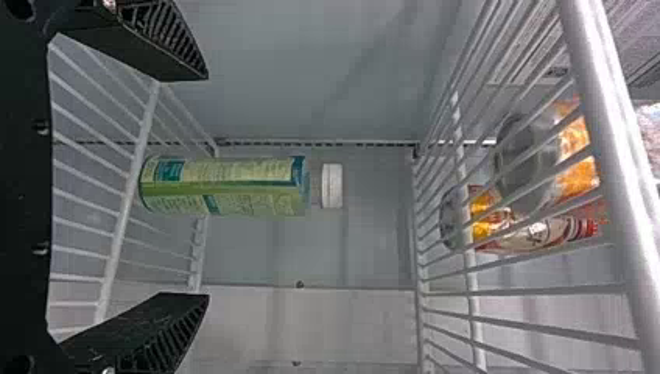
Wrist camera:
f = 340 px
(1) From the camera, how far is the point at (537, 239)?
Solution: 29.1 cm.
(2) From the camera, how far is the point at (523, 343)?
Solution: 39.2 cm.
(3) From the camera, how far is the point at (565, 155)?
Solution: 16.3 cm.
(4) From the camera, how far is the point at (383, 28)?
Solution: 27.0 cm.
